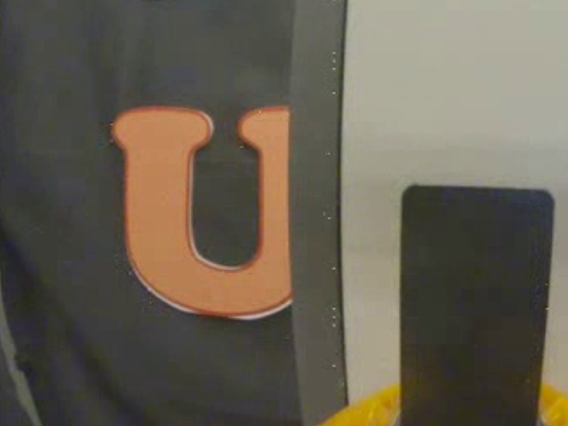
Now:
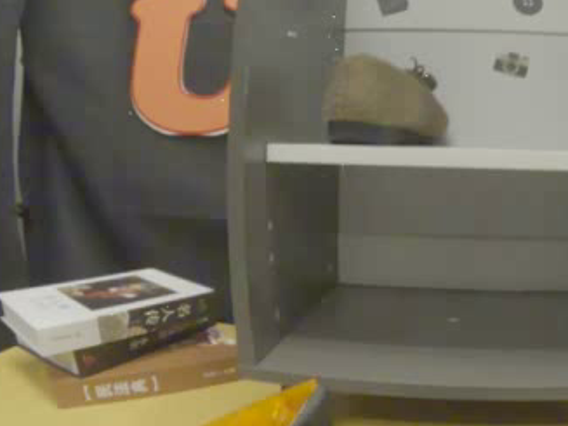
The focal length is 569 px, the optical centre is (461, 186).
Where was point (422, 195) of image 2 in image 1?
hidden
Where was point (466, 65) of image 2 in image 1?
hidden
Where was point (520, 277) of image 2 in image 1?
out of view
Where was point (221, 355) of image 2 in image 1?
out of view
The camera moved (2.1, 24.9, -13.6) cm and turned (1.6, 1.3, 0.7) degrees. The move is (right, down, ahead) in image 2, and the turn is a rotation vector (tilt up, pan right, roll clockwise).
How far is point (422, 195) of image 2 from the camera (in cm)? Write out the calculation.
In image 1: hidden, so can't triangulate
Depth ≈ 69.5 cm
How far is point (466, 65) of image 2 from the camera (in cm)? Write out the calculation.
In image 1: hidden, so can't triangulate
Depth ≈ 70.0 cm
